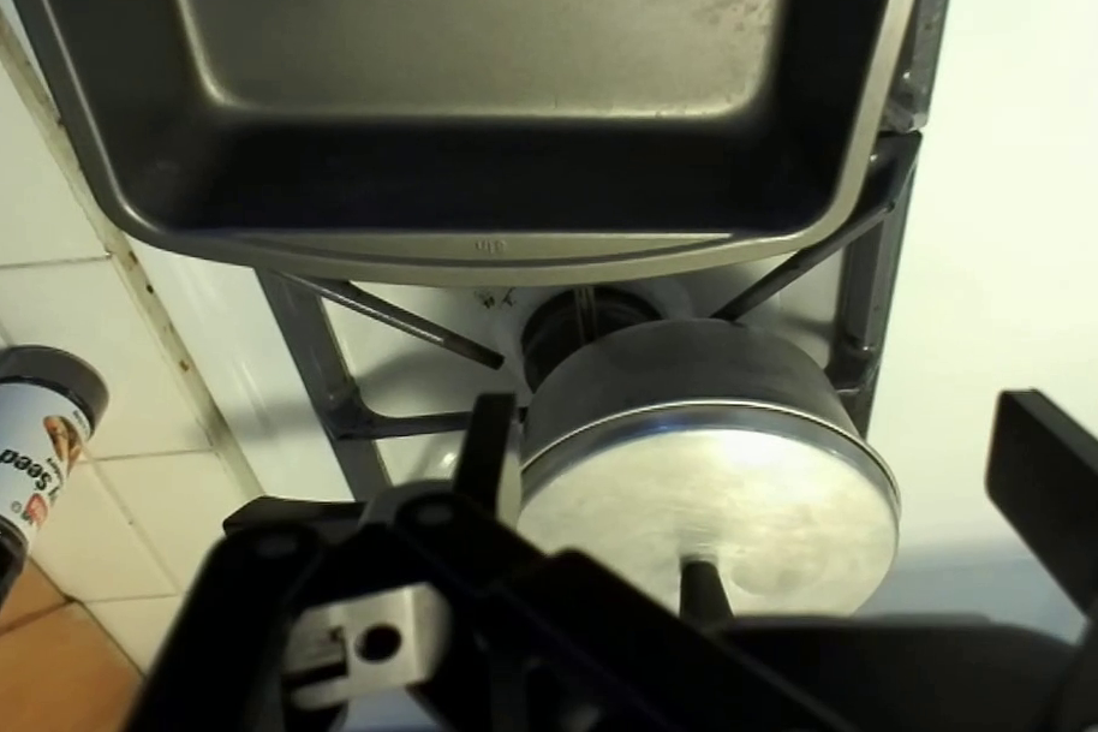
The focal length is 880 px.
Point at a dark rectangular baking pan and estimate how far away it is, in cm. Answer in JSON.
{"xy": [415, 78], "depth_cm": 28.4}
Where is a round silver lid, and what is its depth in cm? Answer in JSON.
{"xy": [735, 484], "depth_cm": 31.1}
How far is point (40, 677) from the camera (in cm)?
44.1
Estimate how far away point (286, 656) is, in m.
0.092
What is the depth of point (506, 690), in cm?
9.7
